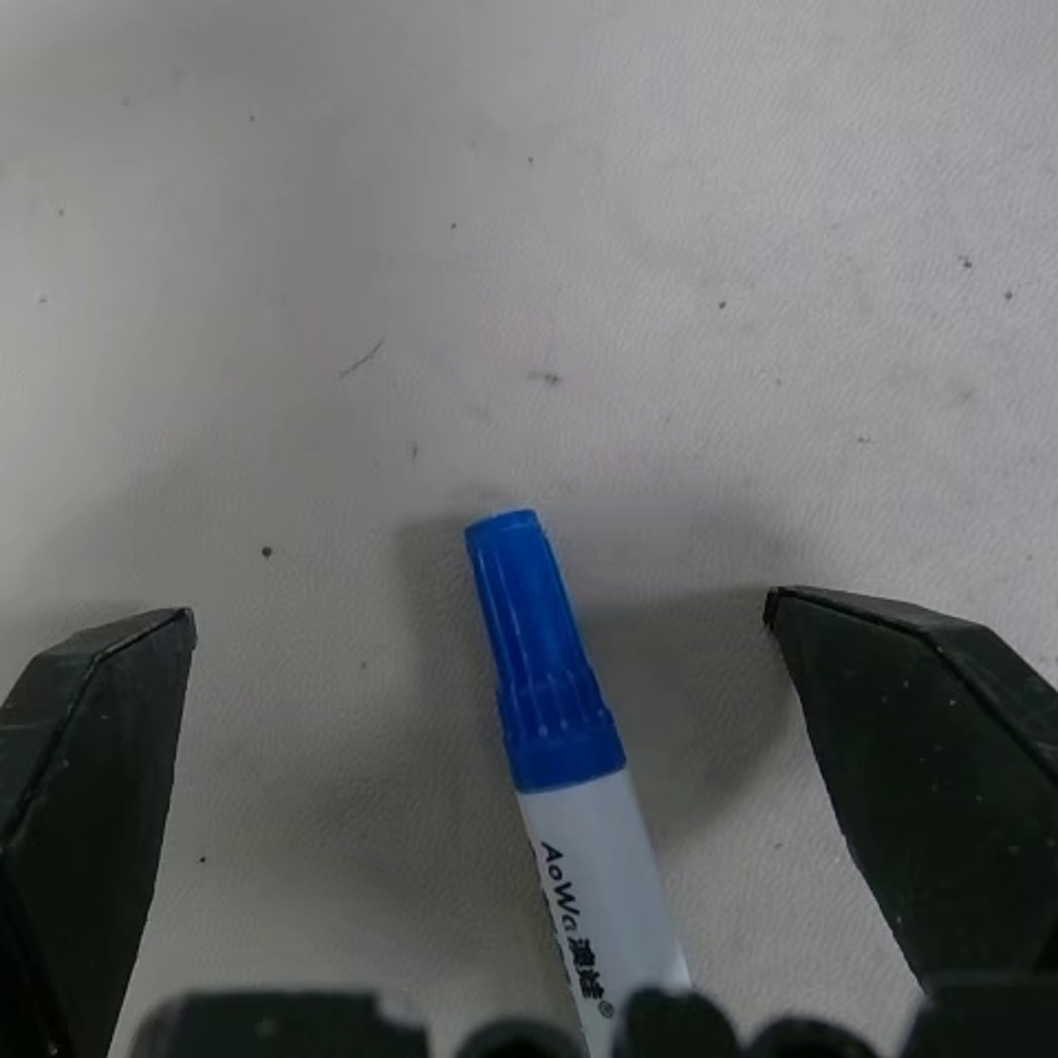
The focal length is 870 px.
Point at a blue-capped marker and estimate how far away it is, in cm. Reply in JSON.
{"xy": [587, 827], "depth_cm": 9.3}
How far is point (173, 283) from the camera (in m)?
0.12
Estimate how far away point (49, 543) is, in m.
0.12
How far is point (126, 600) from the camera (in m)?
0.12
